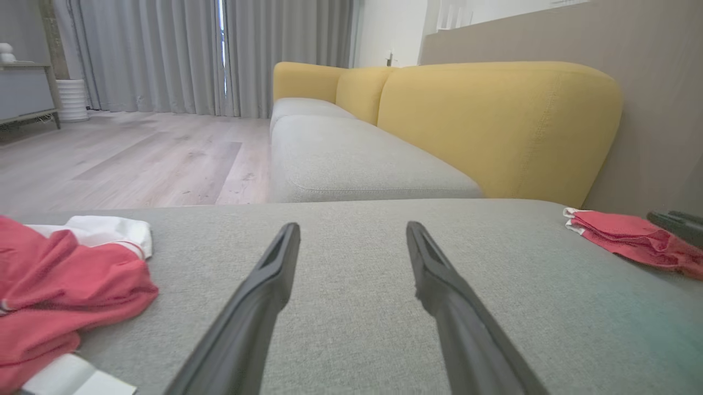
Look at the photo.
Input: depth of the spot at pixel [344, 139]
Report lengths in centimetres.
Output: 93.3 cm
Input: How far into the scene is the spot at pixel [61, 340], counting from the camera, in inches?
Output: 6.4 in
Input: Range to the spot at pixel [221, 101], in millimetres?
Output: 3223 mm
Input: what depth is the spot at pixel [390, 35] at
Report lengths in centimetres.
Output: 217.0 cm
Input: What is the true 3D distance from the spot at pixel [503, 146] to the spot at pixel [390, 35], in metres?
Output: 1.903 m
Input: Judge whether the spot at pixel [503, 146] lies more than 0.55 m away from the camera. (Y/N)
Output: Y
